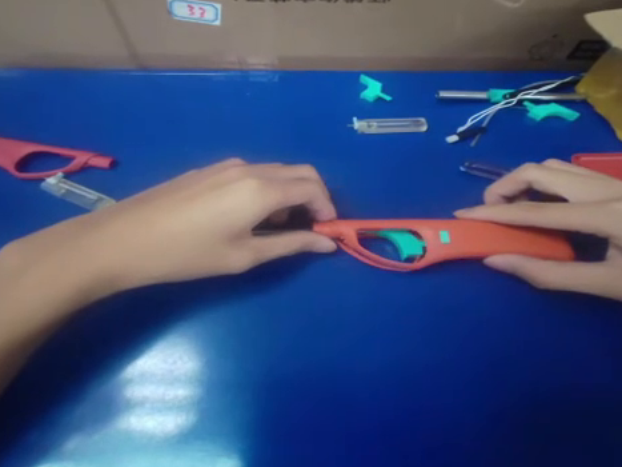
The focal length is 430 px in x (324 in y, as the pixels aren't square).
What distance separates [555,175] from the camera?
24.3cm

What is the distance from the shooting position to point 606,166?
1.053 ft

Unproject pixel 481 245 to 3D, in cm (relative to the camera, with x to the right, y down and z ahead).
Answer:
(9.9, 0.7, 25.8)

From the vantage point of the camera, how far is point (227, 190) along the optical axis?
21.0cm

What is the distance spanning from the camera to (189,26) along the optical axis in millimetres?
331

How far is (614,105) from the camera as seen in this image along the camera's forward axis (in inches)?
13.12

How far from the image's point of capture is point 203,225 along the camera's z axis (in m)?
0.206

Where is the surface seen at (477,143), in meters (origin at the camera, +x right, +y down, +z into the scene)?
(0.135, -0.095, 0.333)

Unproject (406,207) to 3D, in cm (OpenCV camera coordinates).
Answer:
(6.9, -2.6, 31.0)

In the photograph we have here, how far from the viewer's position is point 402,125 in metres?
0.336

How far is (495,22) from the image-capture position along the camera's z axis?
31.8 centimetres

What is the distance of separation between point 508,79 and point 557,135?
0.087 metres

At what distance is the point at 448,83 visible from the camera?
1.187 feet
